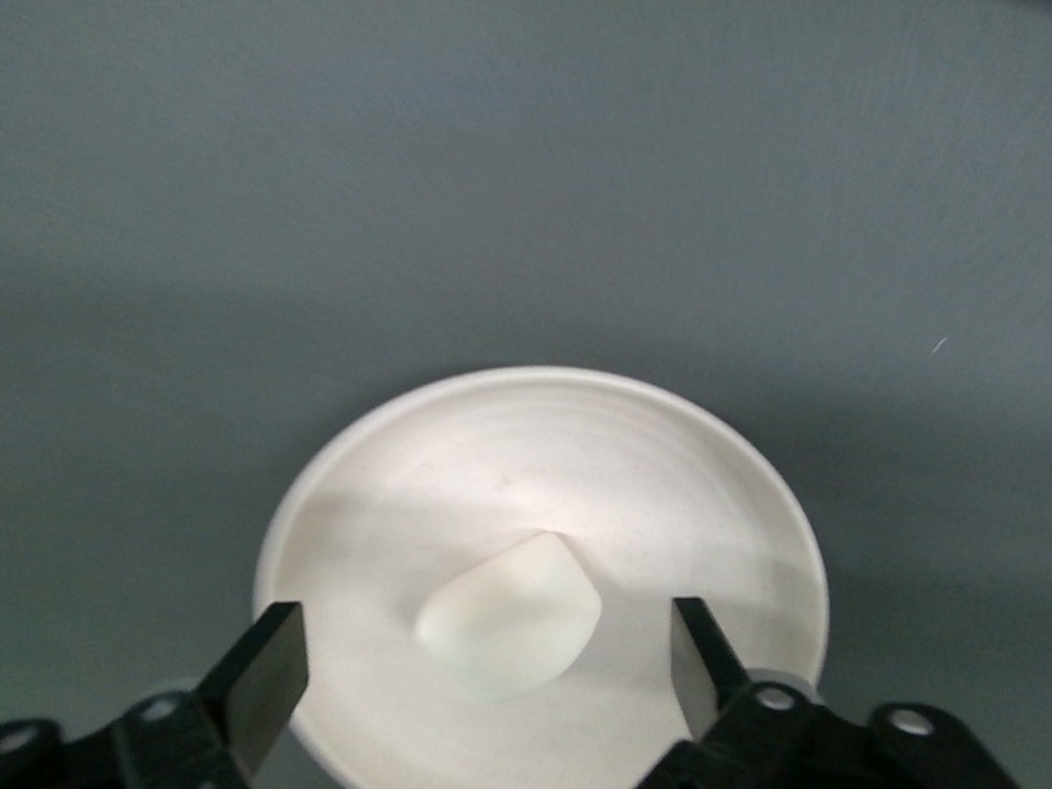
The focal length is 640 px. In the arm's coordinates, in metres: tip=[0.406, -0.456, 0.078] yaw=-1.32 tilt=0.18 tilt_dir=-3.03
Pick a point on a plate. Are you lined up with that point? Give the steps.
Plate: pixel (490, 459)
Where the gripper would land: (508, 512)
Error right in the picture: about -0.006 m
Error up in the picture: about 0.022 m
Picture right, in the arm's axes = (cos(yaw), sin(yaw)) = (cos(-1.32), sin(-1.32)) = (0.248, -0.969)
Picture up, in the arm's axes = (-sin(yaw), cos(yaw)) = (0.969, 0.248)
Move = error right * picture right + error up * picture up = -0.006 * (0.248, -0.969) + 0.022 * (0.969, 0.248) = (0.020, 0.011) m
Target = tip + move = (0.406, -0.456) + (0.020, 0.011) = (0.426, -0.445) m
Distance to move = sqrt(0.020^2 + 0.011^2) = 0.023 m
Lined up (within 0.02 m)? 0.023 >= 0.02, so no
